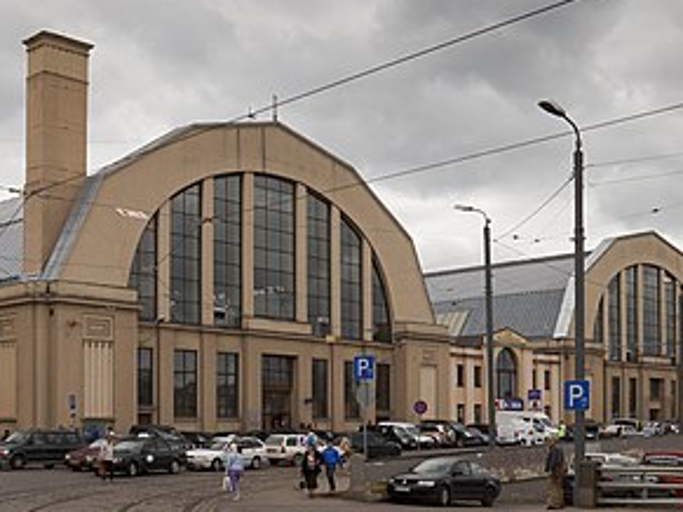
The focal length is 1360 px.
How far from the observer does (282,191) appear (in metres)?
68.2

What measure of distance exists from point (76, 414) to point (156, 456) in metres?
12.1

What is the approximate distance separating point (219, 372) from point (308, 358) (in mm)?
6092

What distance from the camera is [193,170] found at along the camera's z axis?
63218 millimetres

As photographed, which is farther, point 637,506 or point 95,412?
point 95,412

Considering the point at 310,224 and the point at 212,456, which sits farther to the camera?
the point at 310,224

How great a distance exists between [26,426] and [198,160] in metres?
14.8

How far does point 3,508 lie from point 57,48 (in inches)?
1339

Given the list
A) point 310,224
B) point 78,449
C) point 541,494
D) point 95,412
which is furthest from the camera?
point 310,224

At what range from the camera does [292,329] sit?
68.2 meters

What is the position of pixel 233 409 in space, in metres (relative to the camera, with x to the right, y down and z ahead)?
(-5.22, 7.43, 65.67)

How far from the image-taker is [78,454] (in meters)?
46.8

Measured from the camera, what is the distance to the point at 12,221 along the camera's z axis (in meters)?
65.7

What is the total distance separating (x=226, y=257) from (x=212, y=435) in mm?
9063

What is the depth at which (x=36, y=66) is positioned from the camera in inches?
2344

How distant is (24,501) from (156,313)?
30545 millimetres

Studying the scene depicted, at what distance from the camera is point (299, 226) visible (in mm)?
68864

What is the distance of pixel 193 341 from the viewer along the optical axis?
209 feet

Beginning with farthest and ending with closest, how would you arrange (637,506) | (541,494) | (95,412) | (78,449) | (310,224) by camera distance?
(310,224), (95,412), (78,449), (541,494), (637,506)

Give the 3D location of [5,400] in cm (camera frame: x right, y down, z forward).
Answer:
(-1432, 616, 5794)

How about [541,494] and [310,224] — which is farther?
[310,224]

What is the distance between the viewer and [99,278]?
5878 cm

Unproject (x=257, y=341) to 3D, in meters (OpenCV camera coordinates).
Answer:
(-4.13, 4.18, 66.34)
